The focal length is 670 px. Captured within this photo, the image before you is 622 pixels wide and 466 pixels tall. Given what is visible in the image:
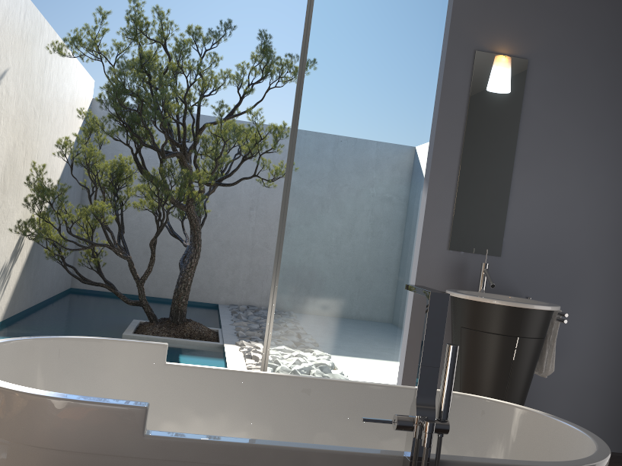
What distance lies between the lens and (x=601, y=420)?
4.51m

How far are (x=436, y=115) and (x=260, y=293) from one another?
6.24 m

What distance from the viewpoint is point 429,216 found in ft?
14.1

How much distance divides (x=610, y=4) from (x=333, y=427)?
3.44 meters

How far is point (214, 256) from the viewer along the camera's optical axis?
10.0 m

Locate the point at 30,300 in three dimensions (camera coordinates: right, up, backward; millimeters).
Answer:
(-3128, -752, -7443)

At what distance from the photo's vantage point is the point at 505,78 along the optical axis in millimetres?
4295

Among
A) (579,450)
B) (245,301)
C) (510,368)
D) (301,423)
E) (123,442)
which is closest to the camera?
(123,442)

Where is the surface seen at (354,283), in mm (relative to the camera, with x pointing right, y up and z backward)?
(280, -328, -4346)

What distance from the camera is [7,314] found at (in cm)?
659

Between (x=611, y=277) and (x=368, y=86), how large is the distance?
2047mm

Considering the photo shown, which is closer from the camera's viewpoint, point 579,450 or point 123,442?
point 123,442

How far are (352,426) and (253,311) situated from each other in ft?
22.9

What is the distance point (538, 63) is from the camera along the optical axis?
14.4 ft

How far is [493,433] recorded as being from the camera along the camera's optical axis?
261 centimetres

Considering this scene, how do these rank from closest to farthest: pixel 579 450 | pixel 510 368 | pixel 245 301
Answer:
pixel 579 450 → pixel 510 368 → pixel 245 301

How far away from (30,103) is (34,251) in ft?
5.57

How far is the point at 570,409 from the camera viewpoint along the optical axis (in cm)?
447

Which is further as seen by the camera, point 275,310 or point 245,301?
point 245,301

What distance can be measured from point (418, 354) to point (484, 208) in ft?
3.37

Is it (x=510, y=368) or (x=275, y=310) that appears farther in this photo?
(x=275, y=310)

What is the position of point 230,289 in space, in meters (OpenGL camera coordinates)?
(-1.21, -0.85, -10.06)

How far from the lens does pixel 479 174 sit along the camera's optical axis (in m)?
4.33
